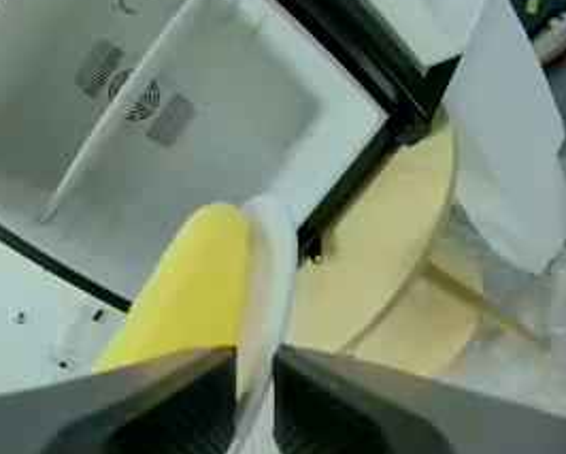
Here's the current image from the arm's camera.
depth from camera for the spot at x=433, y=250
30.3 centimetres

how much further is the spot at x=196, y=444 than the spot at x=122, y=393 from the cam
2.2 centimetres

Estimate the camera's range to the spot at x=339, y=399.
7.9 centimetres

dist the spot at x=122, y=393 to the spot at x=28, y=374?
575.7 centimetres

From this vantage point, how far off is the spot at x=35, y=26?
28.8 centimetres

